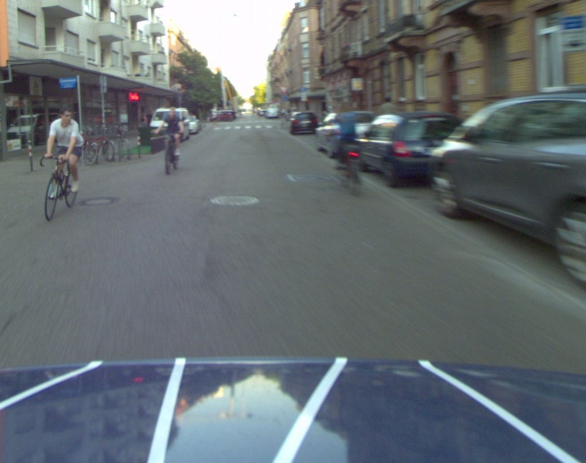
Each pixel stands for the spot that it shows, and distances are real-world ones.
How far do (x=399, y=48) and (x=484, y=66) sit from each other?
6.82 metres

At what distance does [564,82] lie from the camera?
1276 cm

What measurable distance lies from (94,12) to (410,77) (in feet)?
56.8

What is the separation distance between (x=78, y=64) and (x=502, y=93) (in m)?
16.3

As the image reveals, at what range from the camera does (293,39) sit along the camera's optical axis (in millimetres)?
72623

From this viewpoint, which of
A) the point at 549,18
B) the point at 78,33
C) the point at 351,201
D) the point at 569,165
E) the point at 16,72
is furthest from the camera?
the point at 78,33

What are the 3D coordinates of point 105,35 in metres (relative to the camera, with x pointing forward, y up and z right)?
(24.58, 11.16, -10.87)

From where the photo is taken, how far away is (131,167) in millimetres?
14660

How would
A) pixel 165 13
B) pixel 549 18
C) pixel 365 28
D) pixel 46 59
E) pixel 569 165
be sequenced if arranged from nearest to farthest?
pixel 569 165, pixel 549 18, pixel 46 59, pixel 365 28, pixel 165 13

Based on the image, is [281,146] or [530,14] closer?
[530,14]

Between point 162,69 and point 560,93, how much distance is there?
3864 cm

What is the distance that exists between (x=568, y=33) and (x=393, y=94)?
49.1 ft

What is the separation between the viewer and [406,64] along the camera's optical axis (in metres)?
22.7

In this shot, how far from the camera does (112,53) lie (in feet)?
89.0

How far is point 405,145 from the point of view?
365 inches

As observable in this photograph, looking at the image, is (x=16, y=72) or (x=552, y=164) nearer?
(x=552, y=164)

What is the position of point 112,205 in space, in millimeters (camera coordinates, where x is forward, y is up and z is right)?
(8393, 412, -3344)

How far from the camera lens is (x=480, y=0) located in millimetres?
13423

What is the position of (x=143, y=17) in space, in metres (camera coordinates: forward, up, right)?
(32.46, 15.99, -11.28)

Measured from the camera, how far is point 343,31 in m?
35.5

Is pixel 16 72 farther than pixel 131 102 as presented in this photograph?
No

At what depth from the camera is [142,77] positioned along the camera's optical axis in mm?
32780

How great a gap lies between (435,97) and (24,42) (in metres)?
16.5
